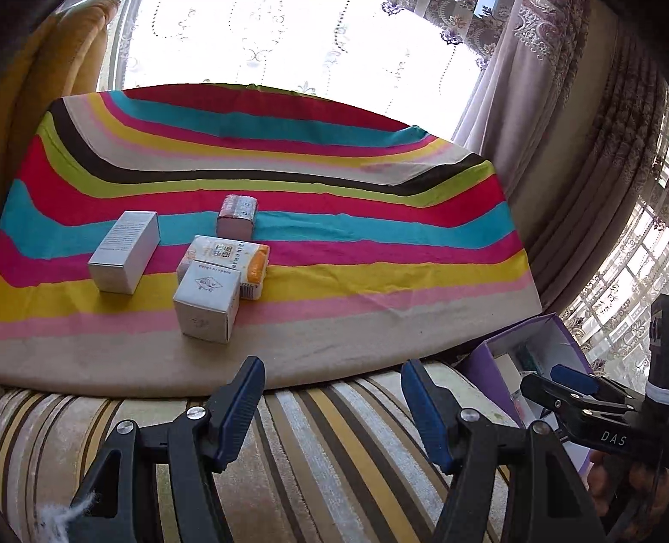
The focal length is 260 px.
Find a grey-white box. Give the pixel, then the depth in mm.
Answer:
(124, 251), 169 mm

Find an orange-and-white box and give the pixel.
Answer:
(233, 263)

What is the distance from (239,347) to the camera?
7.19 inches

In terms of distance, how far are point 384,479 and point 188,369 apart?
14.5cm

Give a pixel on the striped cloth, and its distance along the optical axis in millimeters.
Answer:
(358, 235), 345 millimeters

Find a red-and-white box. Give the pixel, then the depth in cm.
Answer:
(238, 217), 25.1 cm

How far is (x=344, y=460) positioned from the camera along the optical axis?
0.375 ft

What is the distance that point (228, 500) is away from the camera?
0.264 feet

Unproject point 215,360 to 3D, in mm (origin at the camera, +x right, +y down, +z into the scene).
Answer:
(-85, 62, 169)

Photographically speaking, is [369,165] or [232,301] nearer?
[232,301]

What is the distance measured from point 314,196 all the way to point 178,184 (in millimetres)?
213

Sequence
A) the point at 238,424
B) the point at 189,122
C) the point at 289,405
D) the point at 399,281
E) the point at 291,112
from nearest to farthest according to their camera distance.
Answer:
the point at 238,424
the point at 289,405
the point at 399,281
the point at 189,122
the point at 291,112

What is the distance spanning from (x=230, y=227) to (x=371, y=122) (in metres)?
0.567

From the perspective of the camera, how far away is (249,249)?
0.730 feet

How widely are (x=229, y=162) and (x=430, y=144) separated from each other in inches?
19.87

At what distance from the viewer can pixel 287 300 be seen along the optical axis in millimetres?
230

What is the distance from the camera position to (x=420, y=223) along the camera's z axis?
449 mm

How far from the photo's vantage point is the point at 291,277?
0.828ft

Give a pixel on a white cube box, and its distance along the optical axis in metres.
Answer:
(206, 306), 0.153 metres

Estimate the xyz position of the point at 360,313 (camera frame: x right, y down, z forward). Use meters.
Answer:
(0.024, 0.039, 0.244)

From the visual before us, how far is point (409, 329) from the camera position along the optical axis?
247 millimetres

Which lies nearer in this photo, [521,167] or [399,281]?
[399,281]
